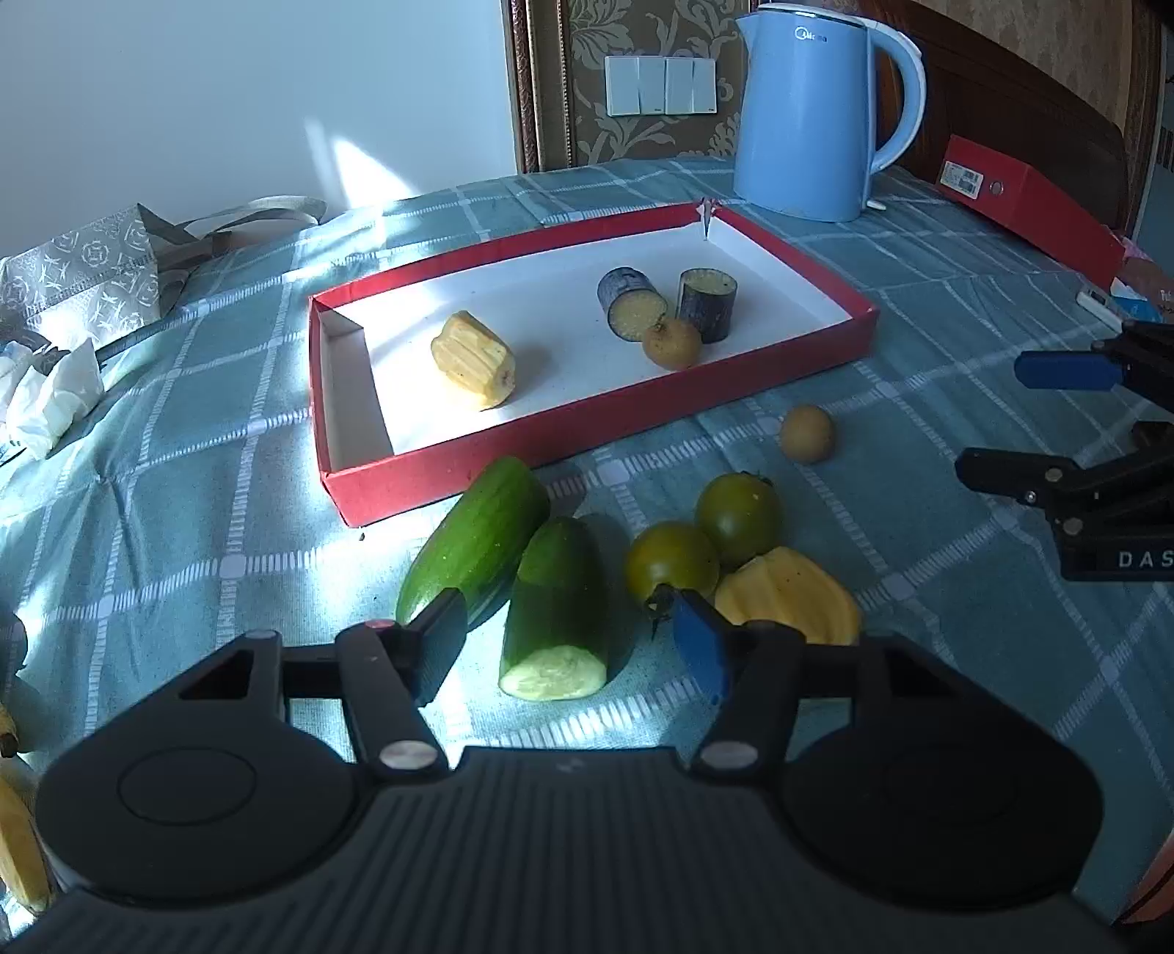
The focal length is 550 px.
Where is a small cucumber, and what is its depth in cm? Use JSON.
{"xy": [556, 624], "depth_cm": 16.2}
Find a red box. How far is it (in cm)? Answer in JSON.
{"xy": [1000, 187], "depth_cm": 46.3}
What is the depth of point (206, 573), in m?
0.206
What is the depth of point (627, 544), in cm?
22.0
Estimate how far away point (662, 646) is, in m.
0.186
